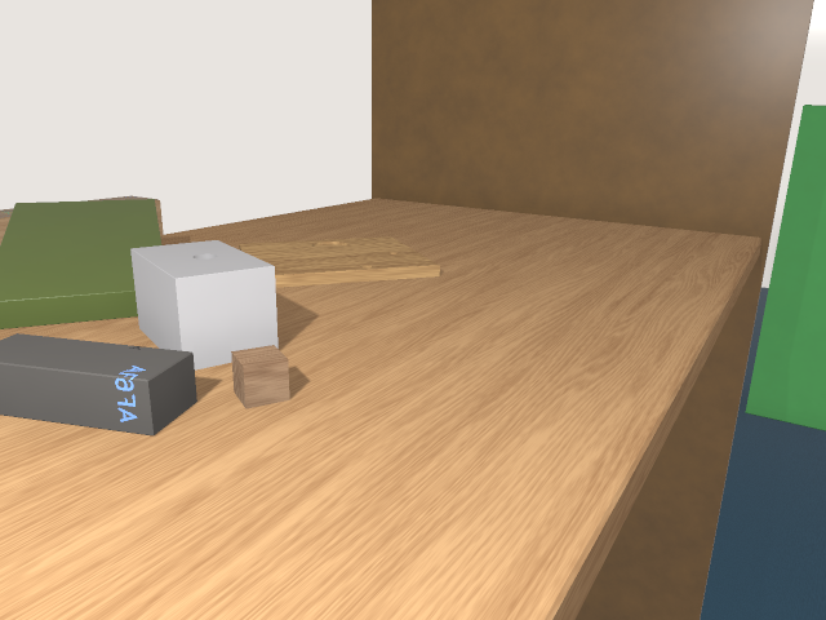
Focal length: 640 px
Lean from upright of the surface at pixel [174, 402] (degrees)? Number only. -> 0
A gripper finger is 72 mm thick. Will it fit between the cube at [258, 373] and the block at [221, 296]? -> No.
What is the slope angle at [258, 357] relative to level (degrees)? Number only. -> 1
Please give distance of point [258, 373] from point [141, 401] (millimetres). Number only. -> 68
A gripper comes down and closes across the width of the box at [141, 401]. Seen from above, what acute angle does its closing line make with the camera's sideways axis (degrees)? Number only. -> 78
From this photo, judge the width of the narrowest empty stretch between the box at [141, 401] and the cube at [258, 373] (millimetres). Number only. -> 24
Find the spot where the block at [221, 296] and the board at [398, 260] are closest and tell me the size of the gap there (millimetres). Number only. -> 87
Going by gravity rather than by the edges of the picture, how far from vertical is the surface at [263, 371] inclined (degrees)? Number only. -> 0
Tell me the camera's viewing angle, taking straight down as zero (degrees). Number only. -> 73
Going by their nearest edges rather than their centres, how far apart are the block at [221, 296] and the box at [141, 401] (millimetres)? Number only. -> 41
